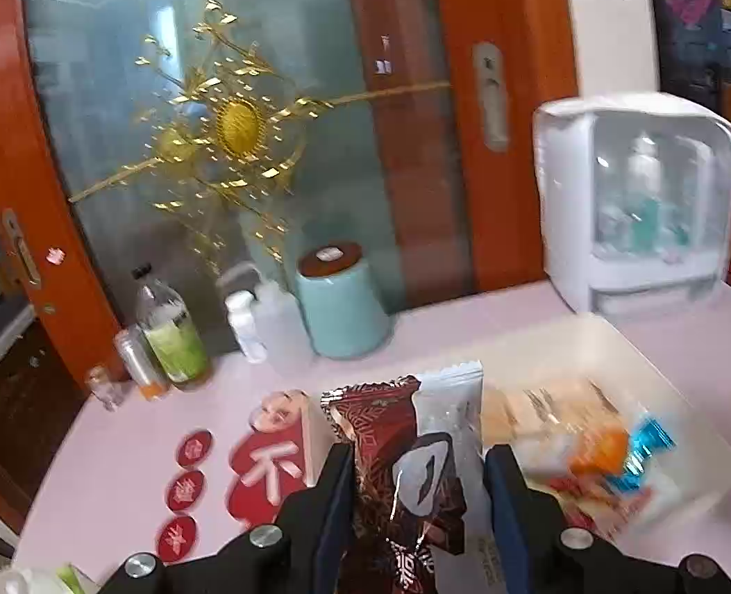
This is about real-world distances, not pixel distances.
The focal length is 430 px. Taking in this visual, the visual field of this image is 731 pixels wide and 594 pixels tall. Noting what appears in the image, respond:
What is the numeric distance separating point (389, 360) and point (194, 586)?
500 mm

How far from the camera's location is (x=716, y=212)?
412mm

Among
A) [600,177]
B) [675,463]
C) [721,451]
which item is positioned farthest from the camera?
[600,177]

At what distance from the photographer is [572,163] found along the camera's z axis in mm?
429

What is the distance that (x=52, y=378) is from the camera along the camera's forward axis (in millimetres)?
1257

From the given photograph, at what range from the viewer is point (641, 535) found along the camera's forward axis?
0.190 meters

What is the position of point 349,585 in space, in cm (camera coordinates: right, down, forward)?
(-0.6, 7.4, 9.2)

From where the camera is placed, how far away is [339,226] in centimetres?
63.6

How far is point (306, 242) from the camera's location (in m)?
0.636

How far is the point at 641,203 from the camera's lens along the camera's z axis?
0.447 m

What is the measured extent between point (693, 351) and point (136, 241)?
0.814 m

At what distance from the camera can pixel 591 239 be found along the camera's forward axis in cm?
44.4

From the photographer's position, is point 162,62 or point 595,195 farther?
point 162,62

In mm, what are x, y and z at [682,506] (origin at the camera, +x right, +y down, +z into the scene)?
(271, 175, 259)

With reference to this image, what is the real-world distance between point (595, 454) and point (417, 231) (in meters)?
0.442

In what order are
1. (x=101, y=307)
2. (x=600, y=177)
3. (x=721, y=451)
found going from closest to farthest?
(x=721, y=451) < (x=600, y=177) < (x=101, y=307)

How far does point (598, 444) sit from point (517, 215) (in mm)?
412

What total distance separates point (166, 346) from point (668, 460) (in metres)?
0.617

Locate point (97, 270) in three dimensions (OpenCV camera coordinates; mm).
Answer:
(-441, -56, 602)

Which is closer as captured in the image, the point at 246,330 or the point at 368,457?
the point at 368,457

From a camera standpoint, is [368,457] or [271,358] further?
[271,358]

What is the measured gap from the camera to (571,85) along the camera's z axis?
1.680 ft

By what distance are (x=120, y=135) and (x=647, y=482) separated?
30.61 inches
